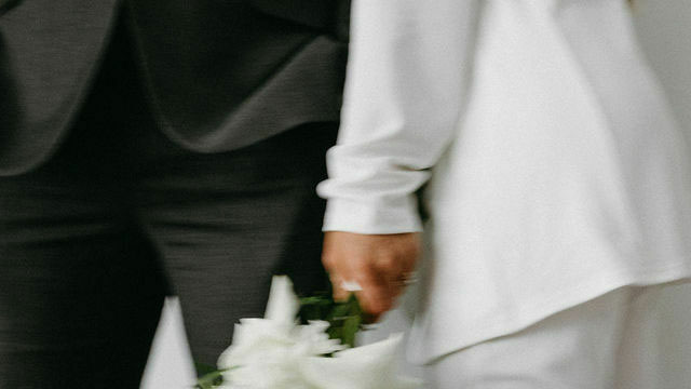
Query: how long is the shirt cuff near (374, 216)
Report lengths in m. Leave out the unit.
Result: 0.093
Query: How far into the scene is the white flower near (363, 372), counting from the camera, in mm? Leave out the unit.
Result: 1494
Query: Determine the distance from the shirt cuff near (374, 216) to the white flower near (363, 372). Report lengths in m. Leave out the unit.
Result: 0.186
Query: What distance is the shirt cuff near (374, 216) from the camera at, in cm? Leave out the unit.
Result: 160.2
